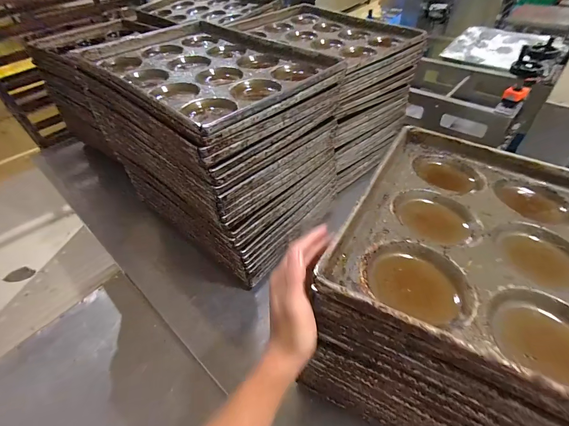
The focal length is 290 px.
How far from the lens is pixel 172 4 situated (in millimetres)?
1316

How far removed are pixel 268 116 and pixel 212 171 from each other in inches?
5.41

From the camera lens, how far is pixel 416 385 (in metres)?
0.32

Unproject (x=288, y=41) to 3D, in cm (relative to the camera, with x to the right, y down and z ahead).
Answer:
(1.2, -54.6, 91.8)

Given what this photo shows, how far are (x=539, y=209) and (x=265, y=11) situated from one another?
45.49 inches

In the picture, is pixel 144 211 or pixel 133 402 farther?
pixel 144 211

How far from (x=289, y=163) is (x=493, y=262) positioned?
1.367 ft

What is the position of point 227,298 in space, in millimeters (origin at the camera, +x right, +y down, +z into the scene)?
(-146, 222, 747)

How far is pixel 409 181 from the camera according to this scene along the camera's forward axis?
16.60 inches

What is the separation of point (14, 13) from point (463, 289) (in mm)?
2204

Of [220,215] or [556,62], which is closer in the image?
[220,215]

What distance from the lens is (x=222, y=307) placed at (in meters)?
0.74

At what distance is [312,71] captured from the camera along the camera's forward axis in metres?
0.66

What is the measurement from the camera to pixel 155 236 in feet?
3.38

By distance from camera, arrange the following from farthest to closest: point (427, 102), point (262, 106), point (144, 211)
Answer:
point (427, 102), point (144, 211), point (262, 106)

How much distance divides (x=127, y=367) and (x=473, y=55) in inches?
95.81

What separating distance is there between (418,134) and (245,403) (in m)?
0.47

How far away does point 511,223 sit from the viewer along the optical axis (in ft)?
1.21

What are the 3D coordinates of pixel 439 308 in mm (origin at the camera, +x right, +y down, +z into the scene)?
(149, 91, 278)

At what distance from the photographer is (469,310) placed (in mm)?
269

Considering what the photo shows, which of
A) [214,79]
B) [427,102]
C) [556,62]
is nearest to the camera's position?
[214,79]

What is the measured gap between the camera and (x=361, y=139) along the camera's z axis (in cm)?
89.7

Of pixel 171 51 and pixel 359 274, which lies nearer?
pixel 359 274
